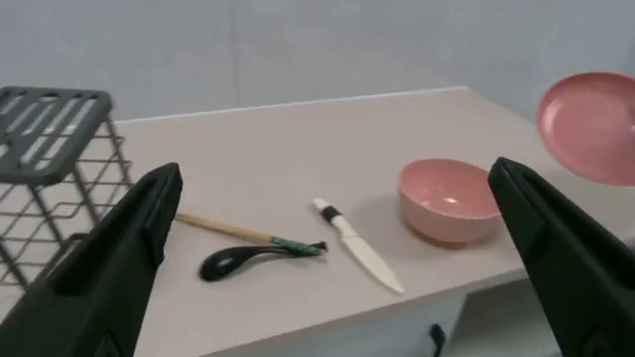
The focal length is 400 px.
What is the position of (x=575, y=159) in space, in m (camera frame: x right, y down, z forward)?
(0.343, -0.025, 0.541)

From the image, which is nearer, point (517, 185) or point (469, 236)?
point (517, 185)

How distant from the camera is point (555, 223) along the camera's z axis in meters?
0.098

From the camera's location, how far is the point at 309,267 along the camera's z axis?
497 mm

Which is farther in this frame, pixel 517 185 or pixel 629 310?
pixel 517 185

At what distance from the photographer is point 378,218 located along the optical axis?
23.25 inches

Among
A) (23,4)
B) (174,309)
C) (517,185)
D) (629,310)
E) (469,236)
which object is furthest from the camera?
(23,4)

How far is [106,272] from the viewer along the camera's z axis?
8.3cm

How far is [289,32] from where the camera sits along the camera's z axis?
0.868 meters

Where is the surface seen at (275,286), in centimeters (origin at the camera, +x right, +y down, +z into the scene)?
(-5.1, 12.7, 46.8)

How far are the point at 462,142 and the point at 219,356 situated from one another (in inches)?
25.04

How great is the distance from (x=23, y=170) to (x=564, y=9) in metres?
1.289

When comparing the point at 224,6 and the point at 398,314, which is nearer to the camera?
the point at 398,314

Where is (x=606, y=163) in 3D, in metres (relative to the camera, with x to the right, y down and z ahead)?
(0.373, -0.020, 0.526)

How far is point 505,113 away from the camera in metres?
0.970

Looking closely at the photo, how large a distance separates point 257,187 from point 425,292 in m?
0.309

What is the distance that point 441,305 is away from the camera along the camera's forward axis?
0.516 m

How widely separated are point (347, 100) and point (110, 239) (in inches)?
36.64

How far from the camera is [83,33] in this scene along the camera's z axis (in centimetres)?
73.1

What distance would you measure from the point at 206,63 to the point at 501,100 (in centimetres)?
85.6

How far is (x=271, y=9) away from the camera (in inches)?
32.67

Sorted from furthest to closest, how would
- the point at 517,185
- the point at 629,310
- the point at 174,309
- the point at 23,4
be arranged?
the point at 23,4 > the point at 174,309 > the point at 517,185 > the point at 629,310

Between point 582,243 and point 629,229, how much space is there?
0.650 meters
